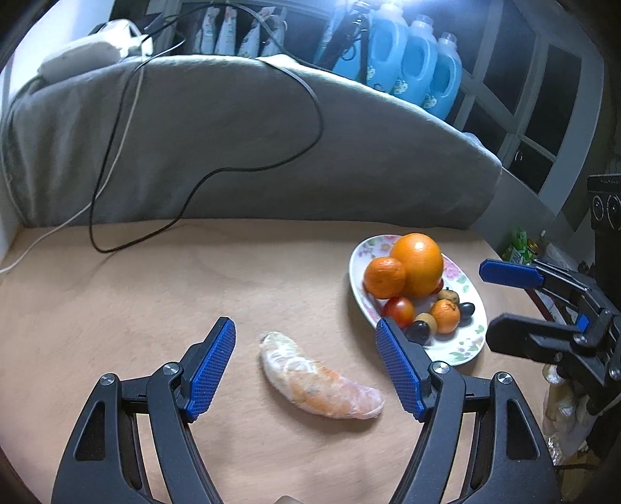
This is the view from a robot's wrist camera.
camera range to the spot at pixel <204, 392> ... 7.2 centimetres
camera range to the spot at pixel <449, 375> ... 6.6 centimetres
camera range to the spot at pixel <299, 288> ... 23.2 centimetres
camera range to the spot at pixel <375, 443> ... 13.4 centimetres
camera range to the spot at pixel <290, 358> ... 15.8 centimetres
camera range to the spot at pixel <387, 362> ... 9.9 centimetres
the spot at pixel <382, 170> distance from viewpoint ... 29.5 centimetres
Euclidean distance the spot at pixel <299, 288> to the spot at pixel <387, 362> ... 14.2 centimetres
